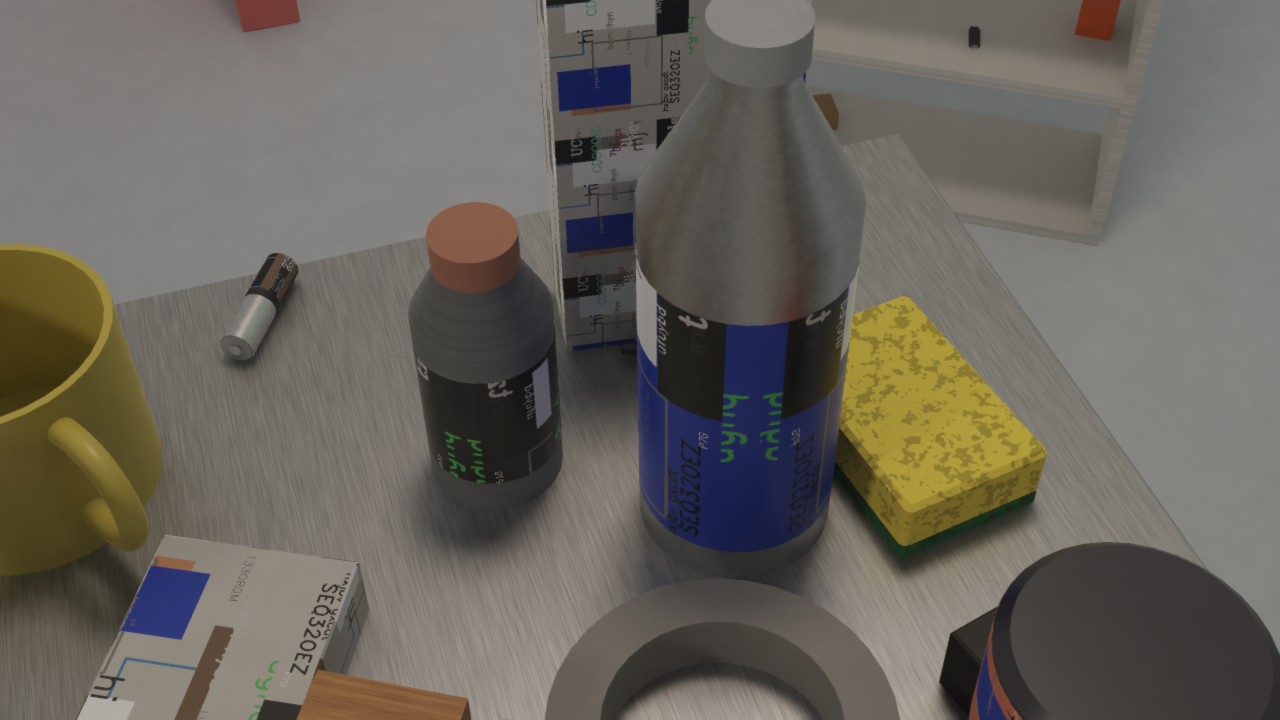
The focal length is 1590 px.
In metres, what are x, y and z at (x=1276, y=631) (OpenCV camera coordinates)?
(0.670, 0.286, 1.669)

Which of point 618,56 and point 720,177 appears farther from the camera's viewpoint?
point 618,56

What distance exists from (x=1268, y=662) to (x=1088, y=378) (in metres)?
1.568

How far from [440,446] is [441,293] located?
7.0 cm

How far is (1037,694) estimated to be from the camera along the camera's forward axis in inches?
15.68

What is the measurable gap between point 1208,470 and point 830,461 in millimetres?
1411

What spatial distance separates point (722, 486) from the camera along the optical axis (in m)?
0.523

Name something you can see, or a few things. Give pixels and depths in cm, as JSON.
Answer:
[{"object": "bottle", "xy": [486, 361], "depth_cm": 52.5}, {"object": "battery", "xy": [259, 307], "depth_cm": 63.7}]

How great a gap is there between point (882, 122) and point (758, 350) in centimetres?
183.1

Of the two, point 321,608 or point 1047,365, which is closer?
point 321,608

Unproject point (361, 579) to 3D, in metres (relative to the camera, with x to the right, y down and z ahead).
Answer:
(-0.094, 0.074, 0.536)

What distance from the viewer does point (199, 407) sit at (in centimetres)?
61.7

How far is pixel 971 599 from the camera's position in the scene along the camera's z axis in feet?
1.810

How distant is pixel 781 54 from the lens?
0.424m

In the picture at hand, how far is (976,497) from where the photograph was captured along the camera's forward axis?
558mm

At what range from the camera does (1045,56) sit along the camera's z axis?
1981 millimetres

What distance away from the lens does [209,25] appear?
2.459 meters

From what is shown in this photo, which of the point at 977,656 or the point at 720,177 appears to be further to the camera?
the point at 977,656
